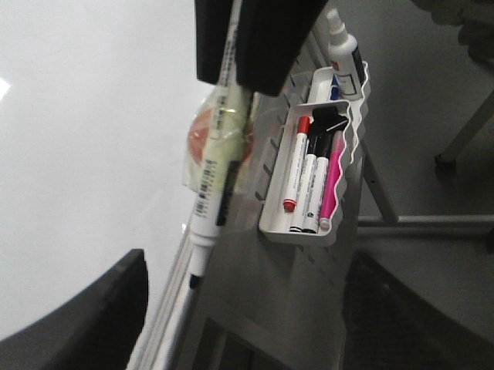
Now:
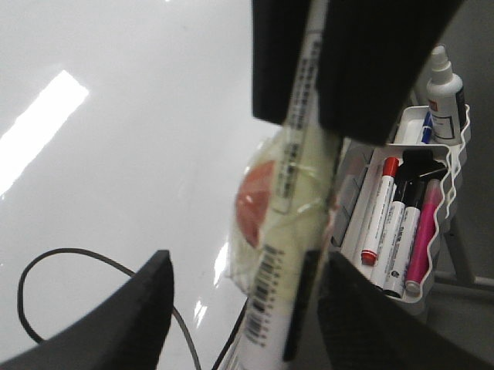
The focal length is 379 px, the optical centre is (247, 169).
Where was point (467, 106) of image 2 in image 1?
[365, 63]
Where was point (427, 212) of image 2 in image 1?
[333, 160]
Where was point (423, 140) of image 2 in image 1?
[331, 98]
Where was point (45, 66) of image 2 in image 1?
out of view
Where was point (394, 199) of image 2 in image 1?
[307, 152]
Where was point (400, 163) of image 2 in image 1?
[311, 121]
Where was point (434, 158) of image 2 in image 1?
[339, 112]
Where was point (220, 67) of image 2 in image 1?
[126, 47]
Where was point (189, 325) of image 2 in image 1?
hidden
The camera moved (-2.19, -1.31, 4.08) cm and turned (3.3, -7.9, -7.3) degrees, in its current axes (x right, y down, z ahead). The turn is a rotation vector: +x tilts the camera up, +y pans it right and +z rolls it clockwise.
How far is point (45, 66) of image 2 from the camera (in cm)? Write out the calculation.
In image 1: out of view, so can't triangulate
Depth: about 25.7 cm
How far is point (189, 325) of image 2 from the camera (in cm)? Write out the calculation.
In image 1: hidden, so can't triangulate
Depth: about 21.0 cm
